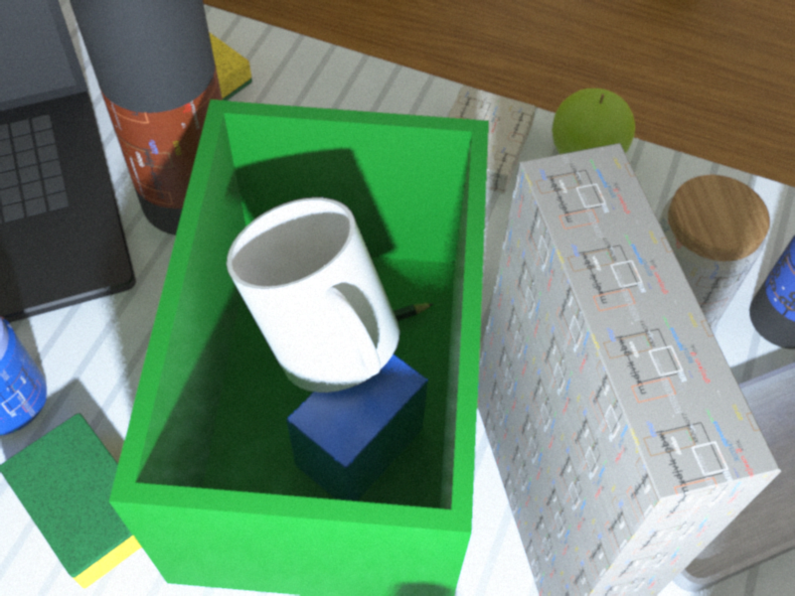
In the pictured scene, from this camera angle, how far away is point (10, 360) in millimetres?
661

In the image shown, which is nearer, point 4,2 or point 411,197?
point 411,197

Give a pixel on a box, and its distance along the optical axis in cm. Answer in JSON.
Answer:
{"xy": [608, 387], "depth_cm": 44.0}

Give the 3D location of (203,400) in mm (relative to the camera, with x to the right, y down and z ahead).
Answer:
(-140, 74, 678)

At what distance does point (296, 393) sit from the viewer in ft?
2.427

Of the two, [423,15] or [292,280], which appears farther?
[423,15]

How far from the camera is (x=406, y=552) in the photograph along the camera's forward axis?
0.555 metres

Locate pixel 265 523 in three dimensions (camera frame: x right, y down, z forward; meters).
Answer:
(-0.074, 0.127, 0.530)

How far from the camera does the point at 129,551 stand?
66.5 cm

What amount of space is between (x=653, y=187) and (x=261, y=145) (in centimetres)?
37.1

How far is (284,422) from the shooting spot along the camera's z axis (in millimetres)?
727

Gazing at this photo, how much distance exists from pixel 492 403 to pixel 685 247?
0.591ft

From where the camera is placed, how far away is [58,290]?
0.775 m

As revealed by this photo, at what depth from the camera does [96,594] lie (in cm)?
65.9

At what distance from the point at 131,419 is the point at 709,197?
0.433m

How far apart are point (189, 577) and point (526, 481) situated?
0.238 meters

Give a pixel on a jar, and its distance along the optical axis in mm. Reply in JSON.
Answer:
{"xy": [715, 237], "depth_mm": 672}

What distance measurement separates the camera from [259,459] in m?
0.711

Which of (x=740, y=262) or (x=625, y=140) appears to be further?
(x=625, y=140)
